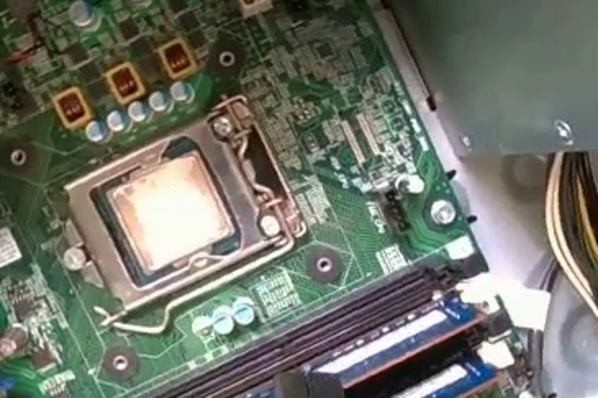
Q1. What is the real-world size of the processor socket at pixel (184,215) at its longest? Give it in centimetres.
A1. 7.2 centimetres.

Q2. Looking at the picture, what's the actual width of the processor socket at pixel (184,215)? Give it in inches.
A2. 2.0 inches.

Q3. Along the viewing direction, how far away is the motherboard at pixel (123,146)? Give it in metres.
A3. 0.209 metres.

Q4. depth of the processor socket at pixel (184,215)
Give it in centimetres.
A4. 20.8 centimetres.

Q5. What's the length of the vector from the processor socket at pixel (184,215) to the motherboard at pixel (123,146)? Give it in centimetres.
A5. 3.0 centimetres.

